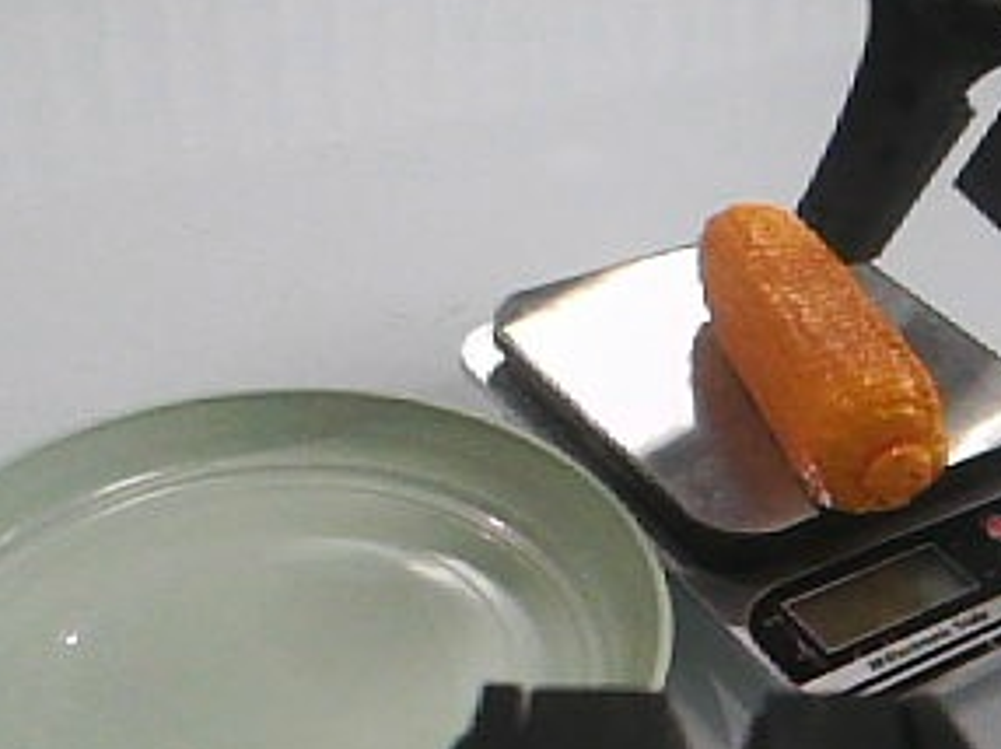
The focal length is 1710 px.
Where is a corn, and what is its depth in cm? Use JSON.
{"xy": [827, 365], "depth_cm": 46.3}
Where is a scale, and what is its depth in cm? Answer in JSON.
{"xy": [848, 603], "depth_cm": 46.2}
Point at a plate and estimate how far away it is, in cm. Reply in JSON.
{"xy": [166, 680], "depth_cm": 43.6}
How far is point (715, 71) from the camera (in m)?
0.804
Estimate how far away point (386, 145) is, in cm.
71.4
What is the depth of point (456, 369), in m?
0.580
